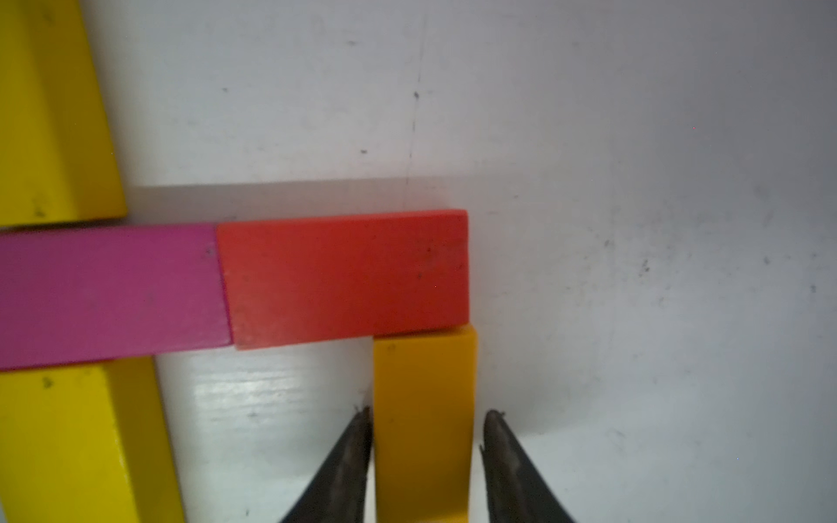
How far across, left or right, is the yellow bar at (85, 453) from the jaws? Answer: 3 in to the left
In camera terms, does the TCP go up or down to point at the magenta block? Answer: Up
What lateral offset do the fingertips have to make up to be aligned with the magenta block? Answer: 3 in to the left
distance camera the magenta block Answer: Around 2 in
